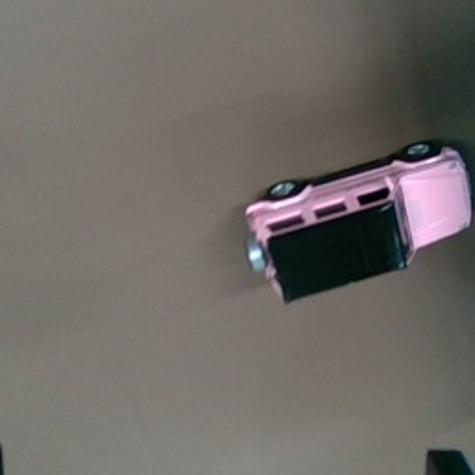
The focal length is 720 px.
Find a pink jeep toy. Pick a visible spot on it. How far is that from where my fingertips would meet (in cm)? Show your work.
Where the fingertips would meet: pixel (220, 462), depth ≈ 16.4 cm
Pink jeep toy: pixel (351, 225), depth ≈ 38.7 cm
Ahead = object depth - fingertip depth = 38.7 - 16.4 = 22.3 cm
Right of the fingertips ≈ 5.6 cm
Down from the fingertips ≈ -4.7 cm
Straight-line distance = √(ahead² + right² + down²) = √(22.3² + 5.6² + (-4.7)²) = 23.5 cm
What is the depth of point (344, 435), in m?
0.505
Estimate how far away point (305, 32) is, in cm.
38.6
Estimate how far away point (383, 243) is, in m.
0.393
